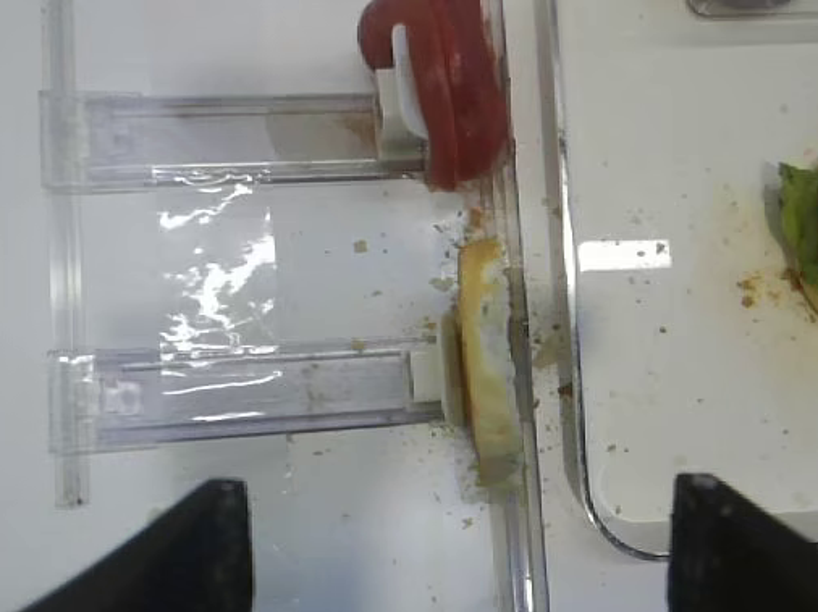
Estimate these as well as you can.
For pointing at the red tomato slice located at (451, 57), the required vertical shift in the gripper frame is up.
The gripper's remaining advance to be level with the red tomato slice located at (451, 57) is 19.3 cm.
